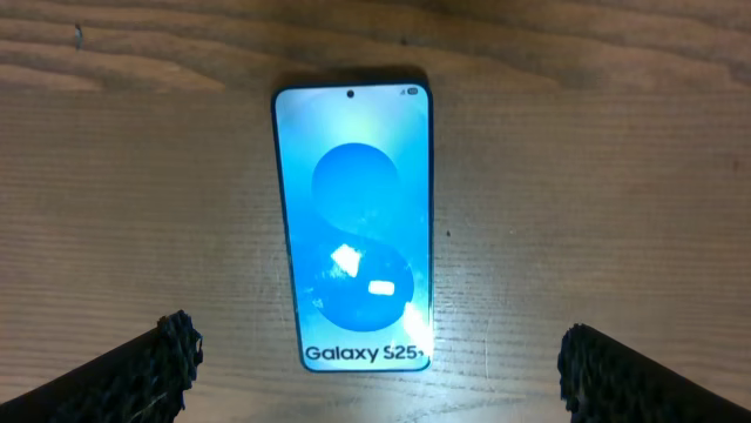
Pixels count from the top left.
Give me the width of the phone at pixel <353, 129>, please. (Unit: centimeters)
7.4 cm, roughly.
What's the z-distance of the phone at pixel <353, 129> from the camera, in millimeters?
It's about 179 mm away.
